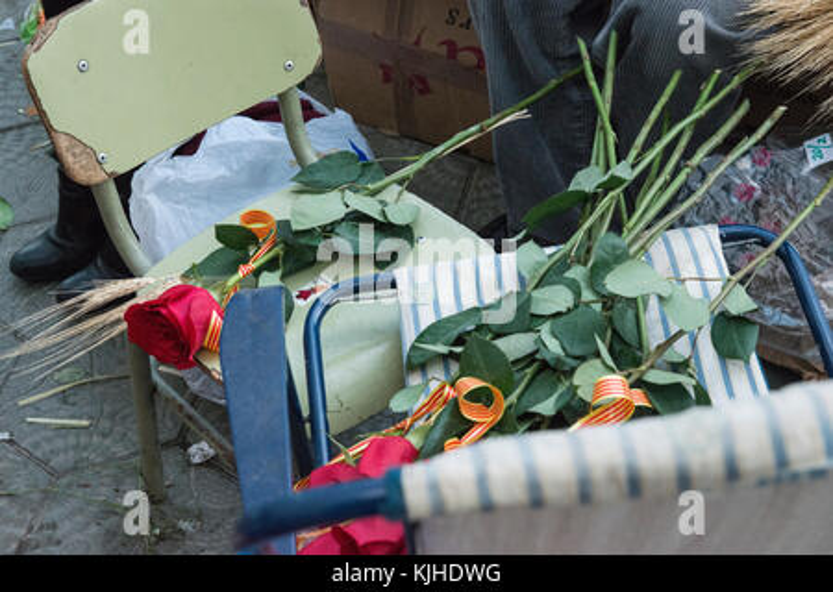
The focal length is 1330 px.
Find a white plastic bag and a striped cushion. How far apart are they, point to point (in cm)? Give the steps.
White plastic bag: pixel (224, 176), depth ≈ 172.4 cm
Striped cushion: pixel (502, 278), depth ≈ 138.2 cm
Gap in the image plane ≈ 36.4 cm
Depth gap = 172.4 - 138.2 = 34.2 cm
Straight-line distance = sqrt(gap in the image plane^2 + depth gap^2) = sqrt(36.4^2 + 34.2^2) = 49.9 cm
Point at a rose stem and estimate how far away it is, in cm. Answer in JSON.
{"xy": [635, 174], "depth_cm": 136.0}
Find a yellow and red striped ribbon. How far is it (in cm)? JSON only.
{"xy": [400, 426], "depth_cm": 126.8}
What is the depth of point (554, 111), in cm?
173.3
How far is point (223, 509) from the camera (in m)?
1.76
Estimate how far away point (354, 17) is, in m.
2.20
